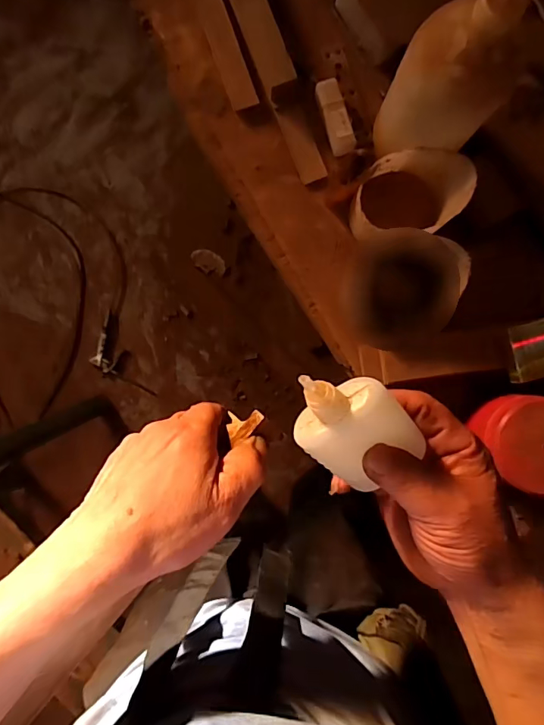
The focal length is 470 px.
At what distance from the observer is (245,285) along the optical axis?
4.036ft

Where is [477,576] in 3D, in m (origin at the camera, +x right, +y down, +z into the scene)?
(0.106, 0.111, 0.243)

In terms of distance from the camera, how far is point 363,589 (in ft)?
1.894

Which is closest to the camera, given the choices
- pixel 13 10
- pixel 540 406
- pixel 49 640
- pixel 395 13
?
pixel 49 640

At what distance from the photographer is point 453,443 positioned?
10.17 inches

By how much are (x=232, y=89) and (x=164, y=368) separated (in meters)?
0.818

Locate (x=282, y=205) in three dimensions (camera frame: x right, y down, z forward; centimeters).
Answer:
(1.2, -18.1, 53.9)

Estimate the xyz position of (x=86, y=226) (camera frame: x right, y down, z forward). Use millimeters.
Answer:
(-488, -356, 1223)

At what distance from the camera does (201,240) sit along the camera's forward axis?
47.65 inches

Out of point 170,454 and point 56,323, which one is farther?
point 56,323

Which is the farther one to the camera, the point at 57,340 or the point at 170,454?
the point at 57,340

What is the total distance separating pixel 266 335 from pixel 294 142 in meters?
0.740

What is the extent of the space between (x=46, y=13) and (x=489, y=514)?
152.5 cm

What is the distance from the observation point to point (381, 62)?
52.7cm

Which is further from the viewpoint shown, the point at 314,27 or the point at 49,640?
the point at 314,27

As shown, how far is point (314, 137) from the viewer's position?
21.30 inches

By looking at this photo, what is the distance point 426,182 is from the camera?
0.503m

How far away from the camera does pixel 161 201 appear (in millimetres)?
1220

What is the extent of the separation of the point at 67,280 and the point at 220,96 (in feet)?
2.796

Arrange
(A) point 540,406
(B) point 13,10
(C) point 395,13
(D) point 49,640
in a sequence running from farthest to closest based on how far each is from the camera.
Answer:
(B) point 13,10 > (C) point 395,13 > (A) point 540,406 > (D) point 49,640

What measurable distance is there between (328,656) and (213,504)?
0.239 metres

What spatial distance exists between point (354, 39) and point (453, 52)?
0.214m

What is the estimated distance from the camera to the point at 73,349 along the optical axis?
1240mm
